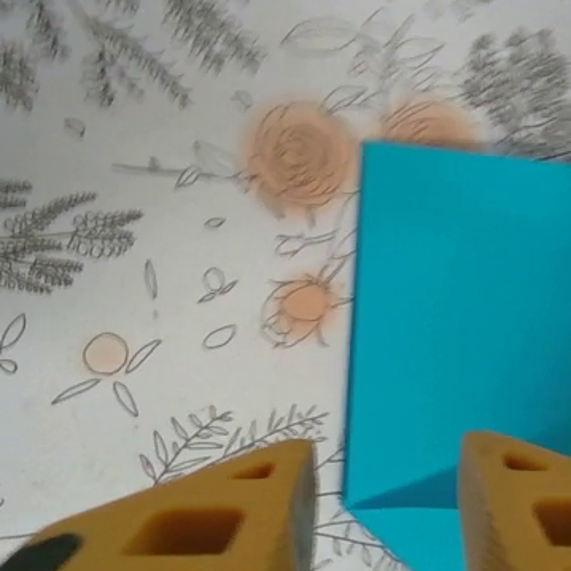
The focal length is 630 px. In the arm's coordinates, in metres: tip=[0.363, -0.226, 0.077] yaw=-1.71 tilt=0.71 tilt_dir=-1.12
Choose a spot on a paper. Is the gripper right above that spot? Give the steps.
Paper: at (474, 244)
Going straight down, the gripper lands at: (220, 362)
Gap right in the picture ≈ 0.082 m
Gap up in the picture ≈ 0.024 m
Picture right, in the arm's axes = (cos(yaw), sin(yaw)) = (cos(-1.71), sin(-1.71)) = (-0.139, -0.990)
Picture up, in the arm's axes = (-sin(yaw), cos(yaw)) = (0.990, -0.139)
Move = gap right × picture right + gap up × picture up = 0.082 × (-0.139, -0.990) + 0.024 × (0.990, -0.139) = (0.012, -0.085) m
Target = tip + move = (0.363, -0.226) + (0.012, -0.085) = (0.375, -0.311) m
Distance to move = √(0.012² + (-0.085)²) = 0.086 m
Lined up (within 0.02 m)? 0.086 ≥ 0.02, so no
